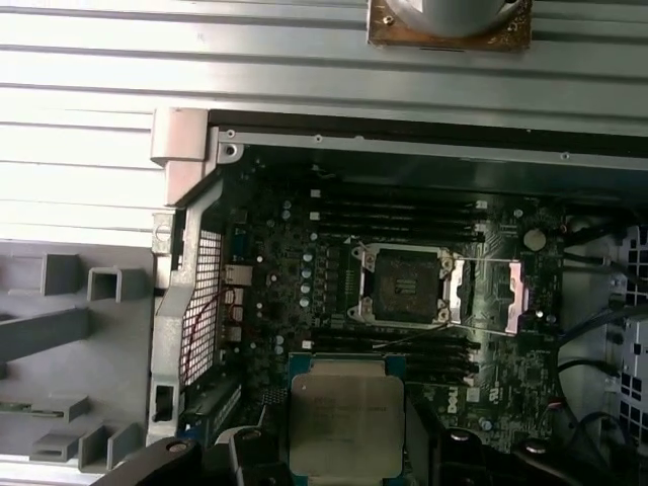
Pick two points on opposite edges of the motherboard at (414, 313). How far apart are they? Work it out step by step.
Actual size ≈ 30.2 cm
Edges: (224, 295), (557, 328)
Size in pixels = √((557 − 224)² + (328 − 295)²) = 335 px
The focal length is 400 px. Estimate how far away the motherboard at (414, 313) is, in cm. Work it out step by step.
Distance from the camera = focal length × actual size / size in pixels = 400 × 30.2 / 335 = 36.1 cm
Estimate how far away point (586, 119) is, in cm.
39.3
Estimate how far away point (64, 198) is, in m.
0.404
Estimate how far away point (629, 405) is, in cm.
35.5
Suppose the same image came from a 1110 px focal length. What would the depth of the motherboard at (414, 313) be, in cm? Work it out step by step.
Distance from the camera = focal length × actual size / size in pixels = 1110 × 30.2 / 335 = 100.1 cm
